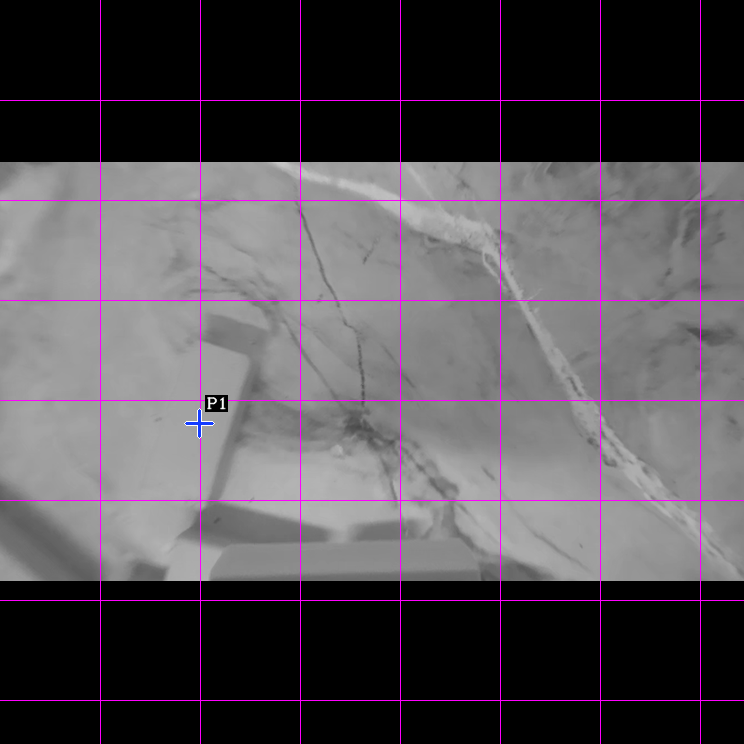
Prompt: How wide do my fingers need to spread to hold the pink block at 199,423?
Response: 3.0 cm

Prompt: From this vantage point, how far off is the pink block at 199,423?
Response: 14.9 cm

